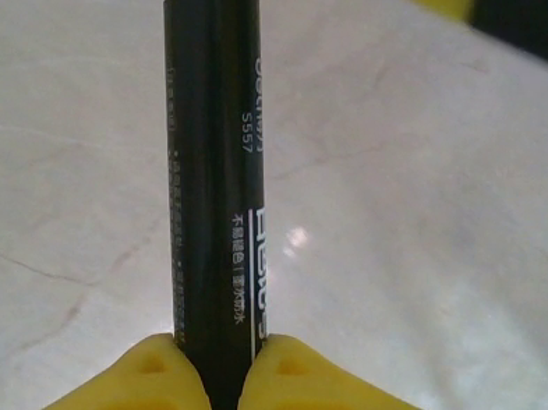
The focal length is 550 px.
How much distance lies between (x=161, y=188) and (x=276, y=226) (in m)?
0.05

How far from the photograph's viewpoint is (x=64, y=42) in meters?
0.16

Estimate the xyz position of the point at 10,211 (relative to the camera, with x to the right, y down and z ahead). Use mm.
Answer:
(-79, 2, 158)

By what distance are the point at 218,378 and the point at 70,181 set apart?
0.10 meters

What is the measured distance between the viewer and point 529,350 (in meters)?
0.28

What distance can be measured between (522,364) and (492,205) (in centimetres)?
8.3

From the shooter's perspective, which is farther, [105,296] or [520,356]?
[520,356]

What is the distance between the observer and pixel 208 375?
0.08 m

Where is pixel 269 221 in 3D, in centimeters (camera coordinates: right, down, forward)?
(-0.2, 0.6, 20.0)

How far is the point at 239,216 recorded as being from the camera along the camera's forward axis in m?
0.08

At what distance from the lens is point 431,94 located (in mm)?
224

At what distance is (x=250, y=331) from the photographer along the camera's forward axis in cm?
8.5

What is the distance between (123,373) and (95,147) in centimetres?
10.4

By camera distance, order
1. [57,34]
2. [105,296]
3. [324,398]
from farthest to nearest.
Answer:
[105,296] → [57,34] → [324,398]

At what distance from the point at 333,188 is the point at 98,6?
0.11 metres

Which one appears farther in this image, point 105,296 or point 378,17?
point 378,17

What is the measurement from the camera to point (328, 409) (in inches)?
2.87

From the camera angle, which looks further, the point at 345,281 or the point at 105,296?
the point at 345,281

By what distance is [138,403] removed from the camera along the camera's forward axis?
0.07m

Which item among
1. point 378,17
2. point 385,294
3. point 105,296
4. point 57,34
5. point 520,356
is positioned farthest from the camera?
point 520,356

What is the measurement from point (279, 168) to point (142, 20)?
7.0 cm

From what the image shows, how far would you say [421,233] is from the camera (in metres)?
0.23

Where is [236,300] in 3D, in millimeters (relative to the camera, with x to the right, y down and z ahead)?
(-6, 14, 83)
